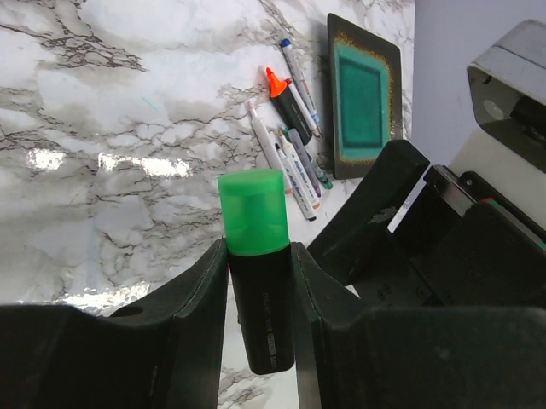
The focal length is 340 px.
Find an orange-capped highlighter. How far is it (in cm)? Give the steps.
Location: (281, 97)
Edge pixels: (267, 68), (305, 143)
Size in pixels = √((305 - 267)² + (143 - 68)²) = 84 px
Real size ≈ 9.6 cm
Depth = focal length · real size / size in pixels = 340 · 9.6 / 84 = 38.9 cm
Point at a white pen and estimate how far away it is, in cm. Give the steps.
Location: (287, 47)
Edge pixels: (284, 39), (316, 124)
Size in pixels = √((316 - 284)² + (124 - 39)²) = 91 px
Real size ≈ 10.4 cm
Depth = focal length · real size / size in pixels = 340 · 10.4 / 91 = 38.9 cm
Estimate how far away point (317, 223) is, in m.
0.44
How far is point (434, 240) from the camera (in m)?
0.17
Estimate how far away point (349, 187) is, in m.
0.50
